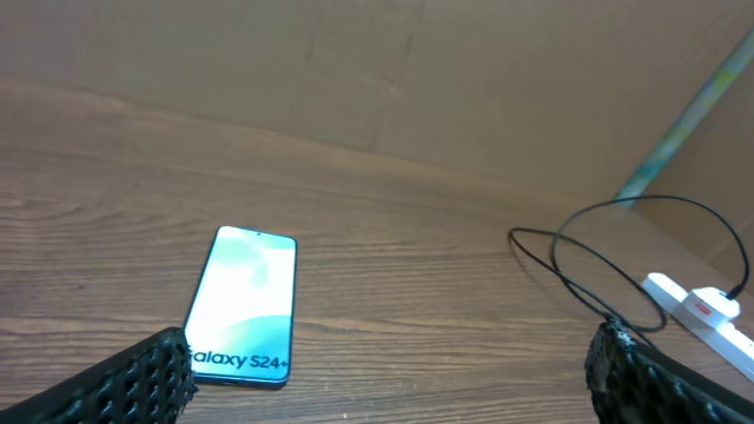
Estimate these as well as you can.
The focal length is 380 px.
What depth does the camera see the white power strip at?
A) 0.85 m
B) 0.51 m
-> B
